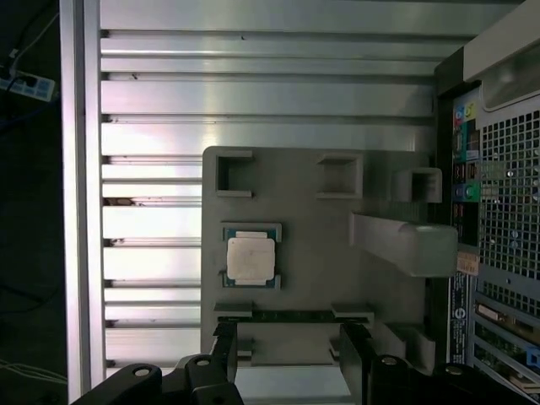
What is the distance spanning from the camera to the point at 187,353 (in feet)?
1.07

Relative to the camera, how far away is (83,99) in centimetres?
31.5

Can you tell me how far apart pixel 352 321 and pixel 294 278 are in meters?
0.07

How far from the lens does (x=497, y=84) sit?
0.830 ft

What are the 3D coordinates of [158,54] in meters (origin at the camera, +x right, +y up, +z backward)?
(-0.106, 0.144, -0.313)

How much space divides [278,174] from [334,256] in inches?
3.75

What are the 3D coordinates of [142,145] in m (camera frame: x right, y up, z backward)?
(-0.121, 0.058, -0.316)

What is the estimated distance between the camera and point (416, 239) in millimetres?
181

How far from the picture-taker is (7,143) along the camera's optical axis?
1.08 meters

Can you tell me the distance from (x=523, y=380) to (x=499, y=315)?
1.73 inches

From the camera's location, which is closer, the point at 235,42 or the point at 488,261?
the point at 488,261

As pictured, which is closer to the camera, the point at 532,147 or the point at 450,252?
the point at 450,252

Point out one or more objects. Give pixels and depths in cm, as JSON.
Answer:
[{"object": "thin green board", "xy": [292, 317], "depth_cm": 30.9}]

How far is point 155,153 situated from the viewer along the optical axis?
1.039 ft

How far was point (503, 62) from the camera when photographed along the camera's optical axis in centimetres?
22.9

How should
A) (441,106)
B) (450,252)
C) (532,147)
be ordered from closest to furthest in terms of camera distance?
(450,252)
(532,147)
(441,106)

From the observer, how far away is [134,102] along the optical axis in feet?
1.03

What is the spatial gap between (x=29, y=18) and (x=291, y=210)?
1.27 m
